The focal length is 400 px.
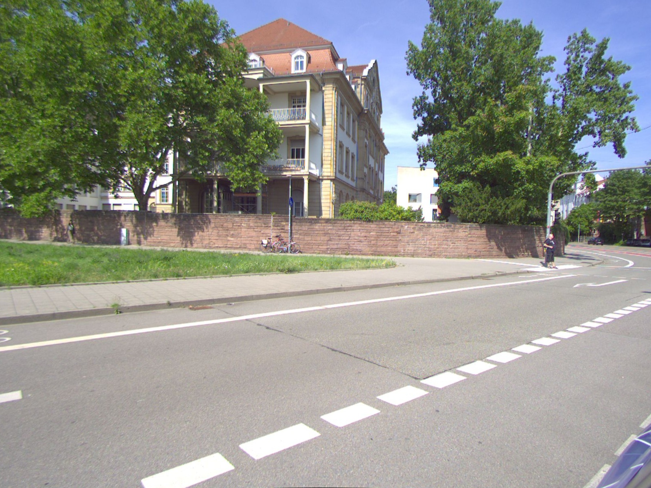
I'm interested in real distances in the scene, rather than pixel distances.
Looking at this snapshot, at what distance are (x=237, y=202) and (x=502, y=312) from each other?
34.1m

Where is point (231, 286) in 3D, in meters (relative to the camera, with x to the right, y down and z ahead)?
(-2.48, 1.08, 10.68)

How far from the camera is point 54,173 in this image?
29951 millimetres

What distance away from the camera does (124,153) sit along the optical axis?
25.9m

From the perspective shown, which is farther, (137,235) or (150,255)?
(137,235)

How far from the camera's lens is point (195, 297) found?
8950 millimetres

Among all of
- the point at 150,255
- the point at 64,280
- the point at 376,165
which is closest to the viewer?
the point at 64,280

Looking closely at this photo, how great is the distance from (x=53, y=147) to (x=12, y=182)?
26.3ft

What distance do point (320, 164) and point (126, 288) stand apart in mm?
29439

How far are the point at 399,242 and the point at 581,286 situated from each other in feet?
42.3

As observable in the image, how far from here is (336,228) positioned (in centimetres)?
2520

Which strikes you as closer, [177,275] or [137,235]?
[177,275]

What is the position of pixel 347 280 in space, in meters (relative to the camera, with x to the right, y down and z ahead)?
(0.70, 1.10, 12.77)

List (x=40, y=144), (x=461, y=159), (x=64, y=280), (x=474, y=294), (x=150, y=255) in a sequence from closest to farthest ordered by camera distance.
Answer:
(x=64, y=280), (x=474, y=294), (x=150, y=255), (x=40, y=144), (x=461, y=159)

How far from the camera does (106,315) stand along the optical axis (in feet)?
24.4

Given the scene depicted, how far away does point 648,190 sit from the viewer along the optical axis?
69.9m

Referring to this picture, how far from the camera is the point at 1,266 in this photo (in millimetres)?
11674

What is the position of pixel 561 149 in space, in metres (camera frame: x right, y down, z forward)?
(16.53, -6.34, 28.29)

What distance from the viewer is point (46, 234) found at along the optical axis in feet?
101

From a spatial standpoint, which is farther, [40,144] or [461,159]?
[461,159]

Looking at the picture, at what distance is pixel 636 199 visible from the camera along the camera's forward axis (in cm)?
7292

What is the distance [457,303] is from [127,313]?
7.12m

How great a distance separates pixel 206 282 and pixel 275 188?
92.9 ft
